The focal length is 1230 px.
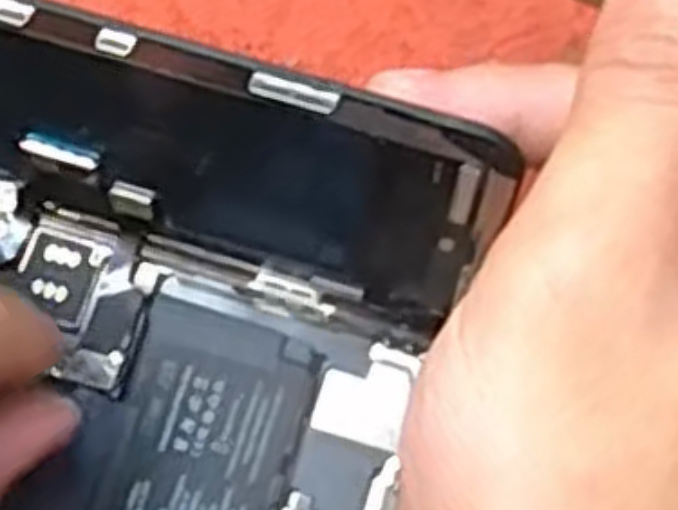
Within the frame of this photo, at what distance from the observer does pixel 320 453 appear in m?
0.253

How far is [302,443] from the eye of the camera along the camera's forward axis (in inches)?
9.96

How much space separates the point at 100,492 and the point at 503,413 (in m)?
0.118

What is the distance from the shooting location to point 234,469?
251 mm

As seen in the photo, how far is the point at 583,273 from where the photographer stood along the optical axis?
0.155m

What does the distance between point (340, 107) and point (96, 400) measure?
9.5 centimetres

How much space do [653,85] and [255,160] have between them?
126 millimetres

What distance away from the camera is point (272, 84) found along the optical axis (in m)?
0.196

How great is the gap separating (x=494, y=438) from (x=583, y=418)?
0.012 metres

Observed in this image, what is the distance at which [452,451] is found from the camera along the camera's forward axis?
0.539 feet

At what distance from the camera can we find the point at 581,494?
0.508ft

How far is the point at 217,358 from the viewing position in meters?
0.257

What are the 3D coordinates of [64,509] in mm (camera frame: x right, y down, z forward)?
(-55, 51, 251)

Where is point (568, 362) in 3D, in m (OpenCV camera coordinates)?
(0.029, 0.013, 0.155)

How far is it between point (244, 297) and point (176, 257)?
17 millimetres

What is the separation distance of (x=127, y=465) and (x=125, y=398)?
0.013m

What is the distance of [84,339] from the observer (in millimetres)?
258

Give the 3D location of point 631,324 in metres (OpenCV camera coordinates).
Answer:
(0.036, 0.009, 0.154)
